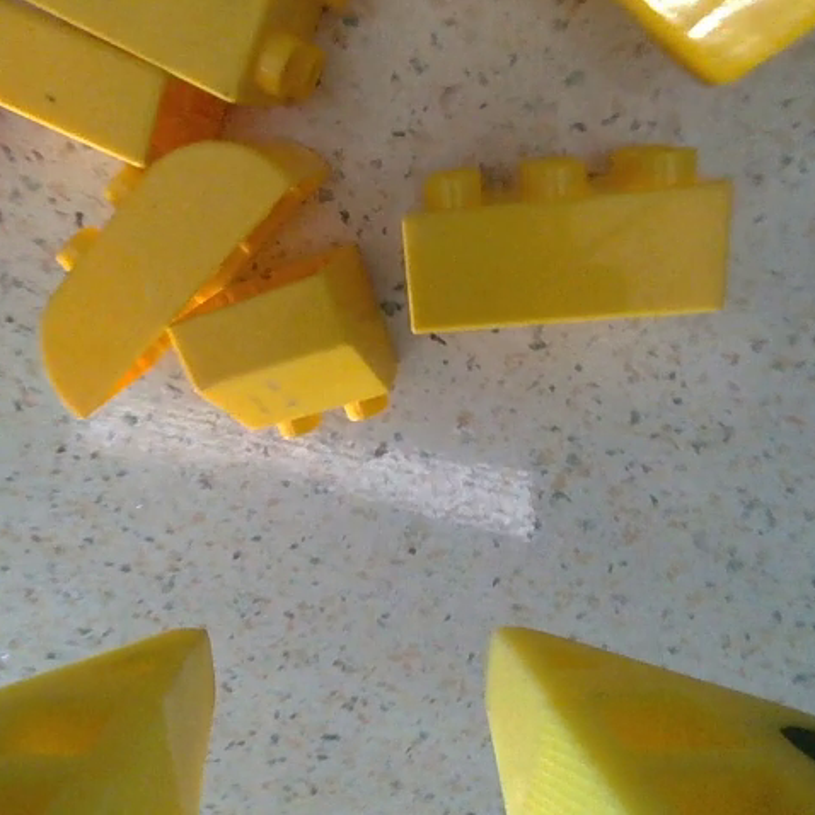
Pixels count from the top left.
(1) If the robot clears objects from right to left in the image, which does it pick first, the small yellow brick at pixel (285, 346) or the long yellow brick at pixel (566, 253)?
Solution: The long yellow brick
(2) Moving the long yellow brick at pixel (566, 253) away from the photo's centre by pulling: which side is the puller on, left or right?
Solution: Right
